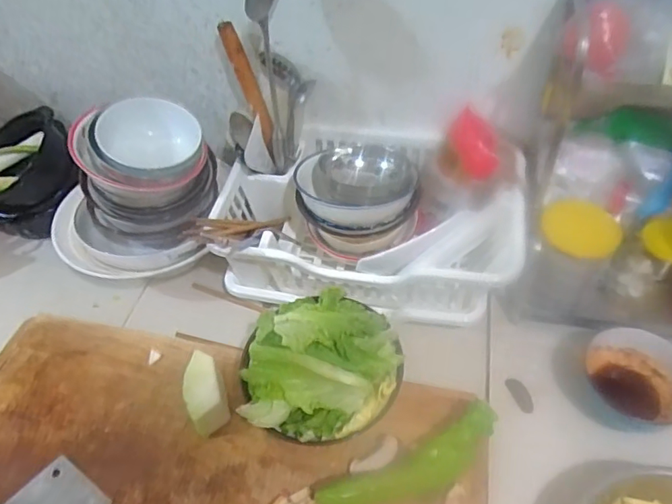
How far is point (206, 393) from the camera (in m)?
0.65
